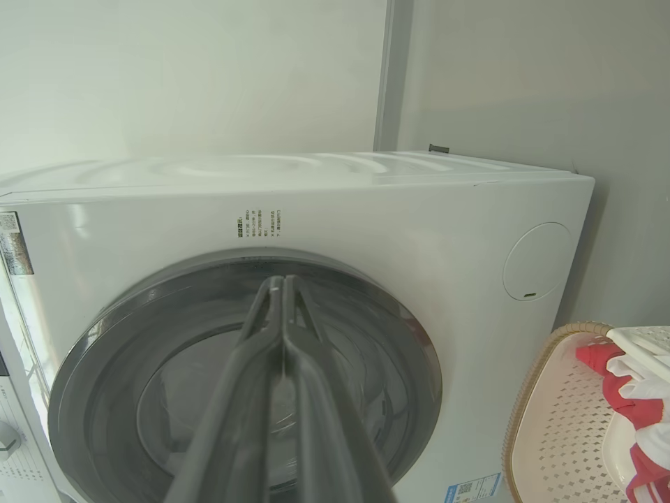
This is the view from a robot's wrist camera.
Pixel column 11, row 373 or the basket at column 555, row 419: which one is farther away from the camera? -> It would be the basket at column 555, row 419.
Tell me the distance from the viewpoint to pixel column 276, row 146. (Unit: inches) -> About 39.3 inches.
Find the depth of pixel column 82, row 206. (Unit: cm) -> Depth: 32.8 centimeters.
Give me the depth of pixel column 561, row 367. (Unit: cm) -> Close to 43.1 centimeters.
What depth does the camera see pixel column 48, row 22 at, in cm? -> Looks like 74.0 centimeters.
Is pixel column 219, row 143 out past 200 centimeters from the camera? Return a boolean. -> False
